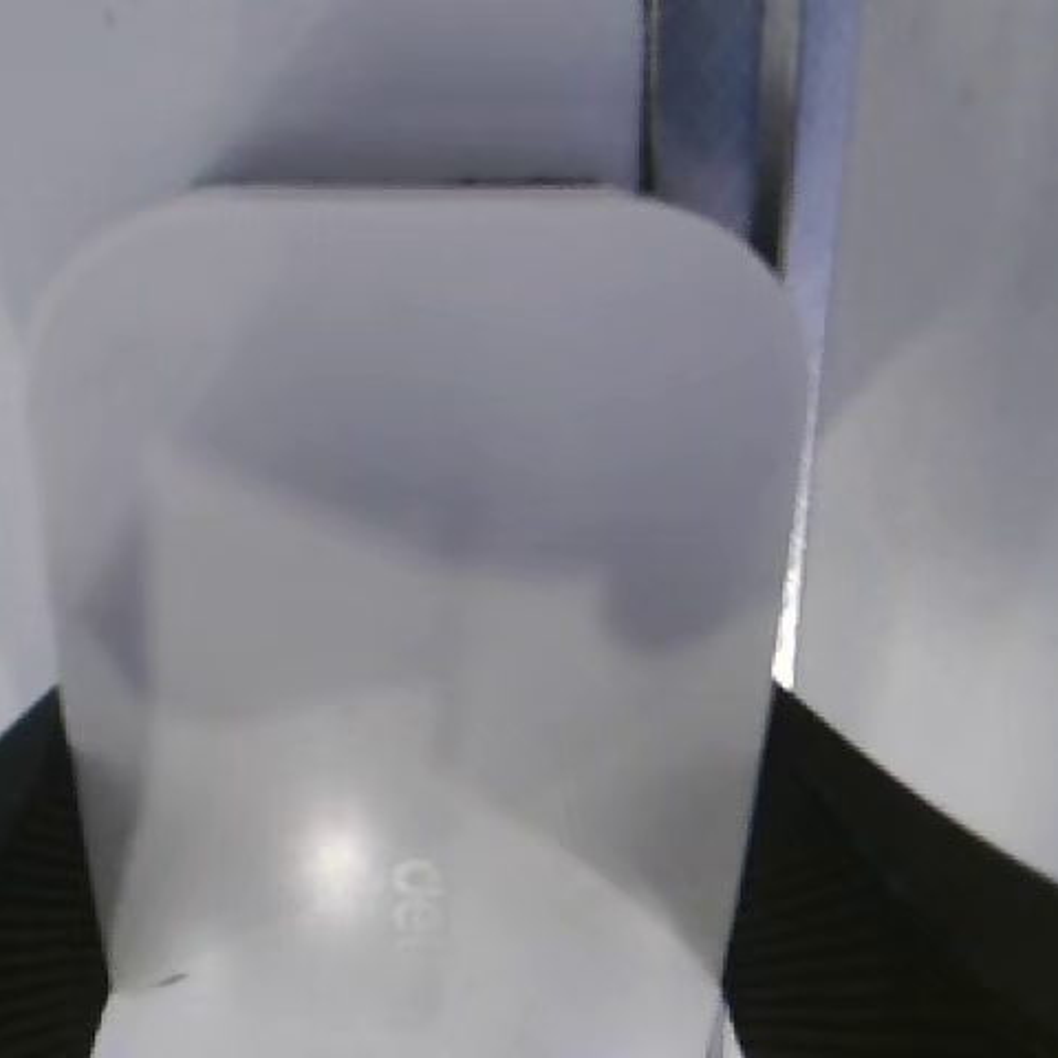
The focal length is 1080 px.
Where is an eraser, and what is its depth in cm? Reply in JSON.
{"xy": [419, 638], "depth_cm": 9.5}
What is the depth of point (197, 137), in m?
0.107
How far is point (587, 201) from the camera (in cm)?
8.4
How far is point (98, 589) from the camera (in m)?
0.093
